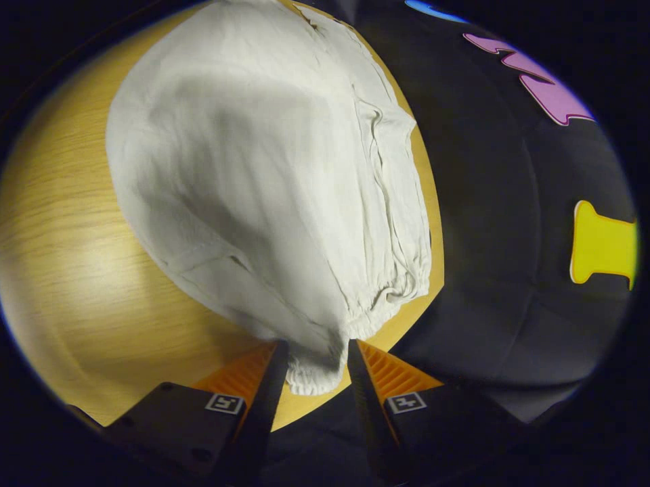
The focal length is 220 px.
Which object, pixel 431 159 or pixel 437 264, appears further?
pixel 431 159

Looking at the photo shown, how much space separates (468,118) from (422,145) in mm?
145

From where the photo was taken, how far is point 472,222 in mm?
376

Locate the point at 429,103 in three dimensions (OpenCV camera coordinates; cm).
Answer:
(25.6, -38.0, 37.1)

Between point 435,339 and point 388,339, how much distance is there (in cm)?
28.7

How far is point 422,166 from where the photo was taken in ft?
1.250

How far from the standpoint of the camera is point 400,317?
0.246 m

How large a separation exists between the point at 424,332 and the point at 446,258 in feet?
0.665

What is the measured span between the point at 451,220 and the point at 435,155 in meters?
0.173

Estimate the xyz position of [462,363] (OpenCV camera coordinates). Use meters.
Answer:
(0.309, 0.296, 0.337)

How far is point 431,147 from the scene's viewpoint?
0.416 metres

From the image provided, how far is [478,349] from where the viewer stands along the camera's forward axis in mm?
329

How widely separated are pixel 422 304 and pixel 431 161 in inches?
14.11

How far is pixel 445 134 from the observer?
14.65 inches

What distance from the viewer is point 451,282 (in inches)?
17.00

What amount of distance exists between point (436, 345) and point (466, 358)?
8.8 centimetres

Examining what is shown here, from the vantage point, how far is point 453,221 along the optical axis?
41.5 centimetres

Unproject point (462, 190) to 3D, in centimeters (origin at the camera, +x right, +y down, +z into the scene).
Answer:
(29.2, -12.8, 38.0)

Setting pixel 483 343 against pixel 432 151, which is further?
pixel 432 151

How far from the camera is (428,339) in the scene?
41.8 cm
